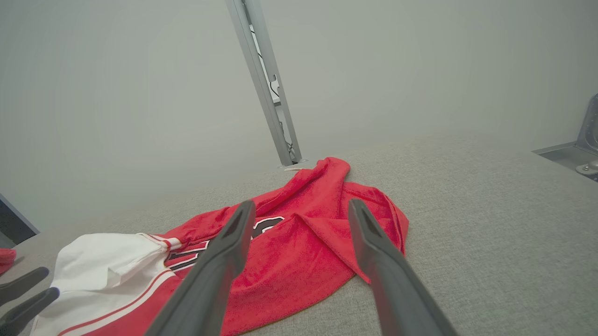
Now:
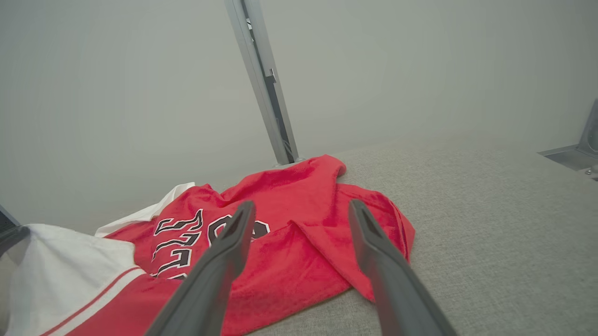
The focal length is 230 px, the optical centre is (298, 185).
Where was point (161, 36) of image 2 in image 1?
[169, 45]
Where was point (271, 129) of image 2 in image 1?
[274, 132]
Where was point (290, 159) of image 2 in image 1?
[293, 160]
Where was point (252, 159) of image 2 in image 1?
[257, 161]
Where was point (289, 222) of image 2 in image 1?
[293, 215]
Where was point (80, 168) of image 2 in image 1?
[92, 172]
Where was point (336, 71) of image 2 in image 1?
[336, 75]
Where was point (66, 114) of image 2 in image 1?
[79, 120]
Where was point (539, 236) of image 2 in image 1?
[522, 224]
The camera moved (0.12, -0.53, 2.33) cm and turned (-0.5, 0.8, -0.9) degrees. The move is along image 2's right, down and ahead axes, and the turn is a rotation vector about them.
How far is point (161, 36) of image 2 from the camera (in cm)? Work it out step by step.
In image 1: (169, 45)
Lens distortion: small
Without the rotation = (169, 45) rotated by (0.5, -0.8, 0.9) degrees = (166, 39)
Disparity in x = 166 - 161 = 5 px, too small to triangulate
Depth by eye ≈ 53.5 cm
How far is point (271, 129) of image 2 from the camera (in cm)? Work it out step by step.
In image 1: (274, 132)
Lens distortion: small
Without the rotation = (274, 132) rotated by (0.5, -0.8, 0.9) degrees = (272, 129)
Disparity in x = 272 - 271 = 1 px, too small to triangulate
Depth by eye ≈ 66.5 cm
